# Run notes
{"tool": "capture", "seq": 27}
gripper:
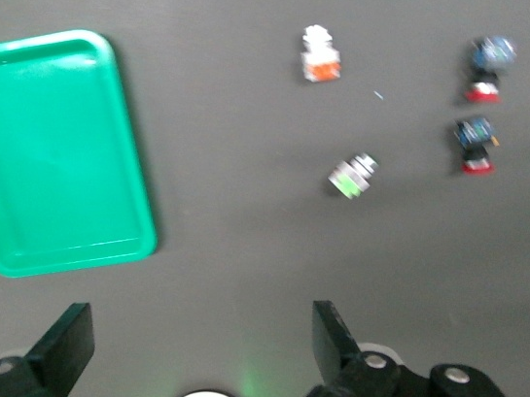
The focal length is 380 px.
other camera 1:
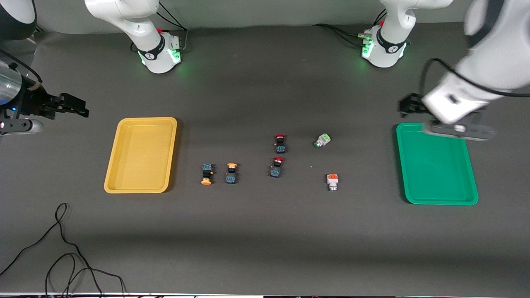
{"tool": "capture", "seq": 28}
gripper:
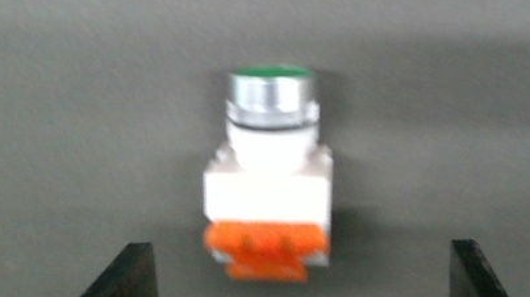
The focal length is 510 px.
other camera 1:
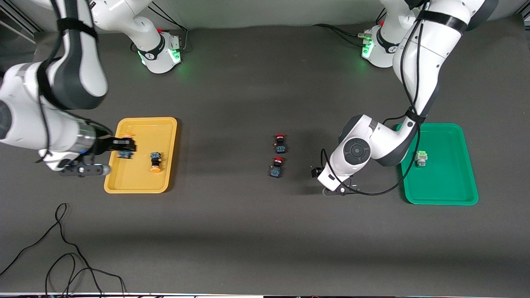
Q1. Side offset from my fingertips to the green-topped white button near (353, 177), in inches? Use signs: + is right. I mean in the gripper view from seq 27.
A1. +7.3

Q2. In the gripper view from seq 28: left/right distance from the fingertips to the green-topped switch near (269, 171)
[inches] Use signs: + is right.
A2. -0.4

